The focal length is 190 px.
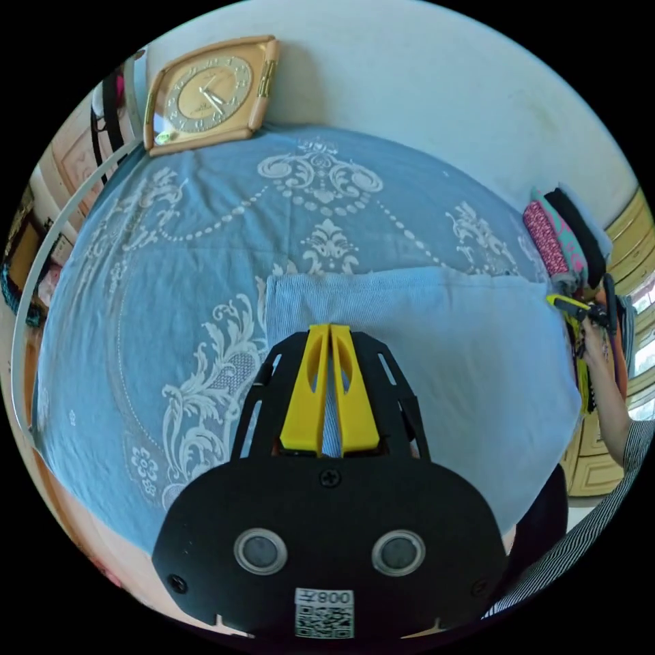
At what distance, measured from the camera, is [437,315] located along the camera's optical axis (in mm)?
305

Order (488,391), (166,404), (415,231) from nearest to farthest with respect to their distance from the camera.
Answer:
(166,404) < (488,391) < (415,231)

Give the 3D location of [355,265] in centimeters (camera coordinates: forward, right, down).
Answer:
(32.6, 4.7, -12.0)

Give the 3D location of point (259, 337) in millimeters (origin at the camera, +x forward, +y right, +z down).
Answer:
(259, -98, 5)

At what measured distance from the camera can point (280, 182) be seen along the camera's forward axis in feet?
1.191

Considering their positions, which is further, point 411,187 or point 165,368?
point 411,187

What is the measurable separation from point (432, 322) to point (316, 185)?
0.399 metres

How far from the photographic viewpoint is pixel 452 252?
1.282 ft

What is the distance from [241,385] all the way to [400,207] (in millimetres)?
519

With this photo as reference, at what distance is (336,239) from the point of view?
335 mm

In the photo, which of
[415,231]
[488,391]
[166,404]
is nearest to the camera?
[166,404]

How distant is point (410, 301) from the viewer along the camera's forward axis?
0.308 metres

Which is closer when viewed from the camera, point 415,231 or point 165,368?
point 165,368

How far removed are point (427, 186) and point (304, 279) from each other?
0.568 m

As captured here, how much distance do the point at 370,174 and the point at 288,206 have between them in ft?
0.979

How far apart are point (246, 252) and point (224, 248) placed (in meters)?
0.047

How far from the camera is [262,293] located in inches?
10.93

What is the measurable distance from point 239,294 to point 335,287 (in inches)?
5.99

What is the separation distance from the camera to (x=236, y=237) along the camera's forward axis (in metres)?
0.300

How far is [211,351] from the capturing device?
24.1cm

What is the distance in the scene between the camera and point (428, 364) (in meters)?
0.272

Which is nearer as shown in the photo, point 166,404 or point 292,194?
point 166,404

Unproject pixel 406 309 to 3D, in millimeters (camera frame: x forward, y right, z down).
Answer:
(303, 129, -40)
